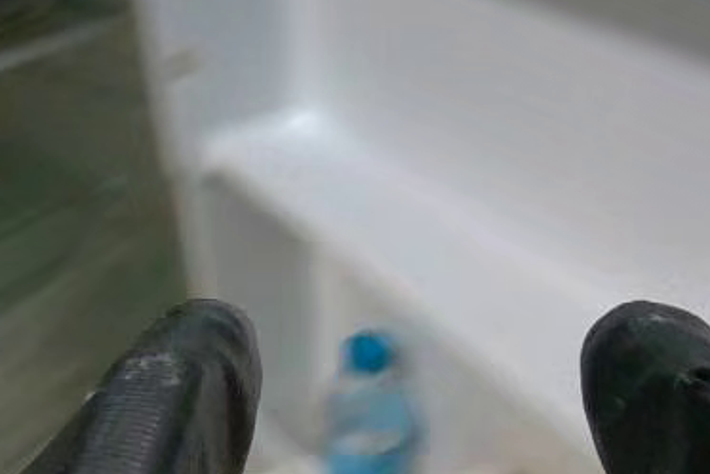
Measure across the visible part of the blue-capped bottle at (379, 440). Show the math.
Real span ≈ 6.1 cm
Endpoints: (328, 438), (417, 442)
Apparent span = √((417 - 328)² + (442 - 438)²) = 89 px
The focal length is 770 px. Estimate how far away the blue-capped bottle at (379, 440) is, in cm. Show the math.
Distance from the camera = focal length · real span / apparent span = 770 · 6.1 / 89 = 52.8 cm
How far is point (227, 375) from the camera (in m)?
0.08
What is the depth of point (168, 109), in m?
0.40
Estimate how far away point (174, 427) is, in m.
0.07
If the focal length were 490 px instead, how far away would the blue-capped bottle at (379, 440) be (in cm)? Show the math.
Distance from the camera = focal length · real span / apparent span = 490 · 6.1 / 89 = 33.6 cm
